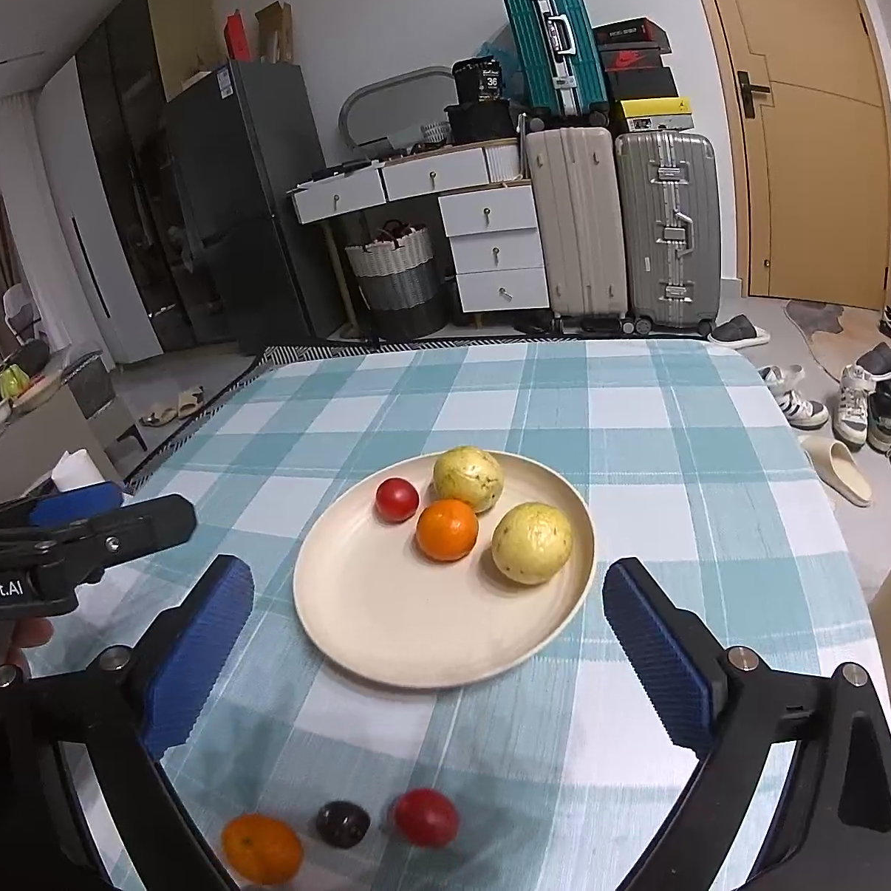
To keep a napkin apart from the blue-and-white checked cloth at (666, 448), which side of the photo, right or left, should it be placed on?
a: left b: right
a
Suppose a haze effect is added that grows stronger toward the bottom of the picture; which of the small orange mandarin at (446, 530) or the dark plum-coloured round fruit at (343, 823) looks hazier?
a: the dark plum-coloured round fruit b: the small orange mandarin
a
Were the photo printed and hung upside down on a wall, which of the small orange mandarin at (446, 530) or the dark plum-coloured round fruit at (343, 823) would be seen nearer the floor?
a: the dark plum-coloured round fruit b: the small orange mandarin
b
